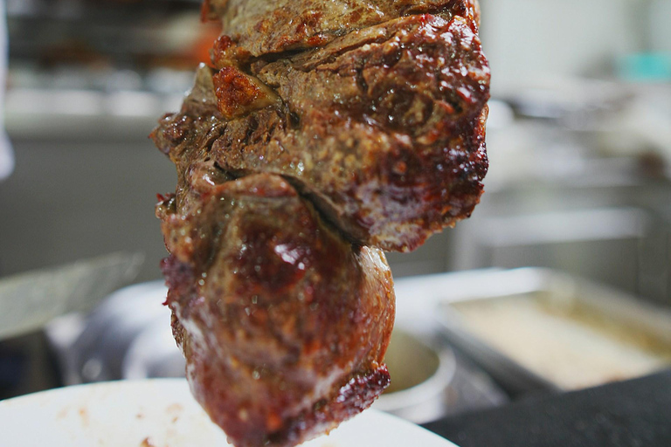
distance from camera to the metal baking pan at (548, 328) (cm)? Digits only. 113.3
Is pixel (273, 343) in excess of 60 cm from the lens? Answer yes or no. no
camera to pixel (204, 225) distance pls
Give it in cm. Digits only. 45.8
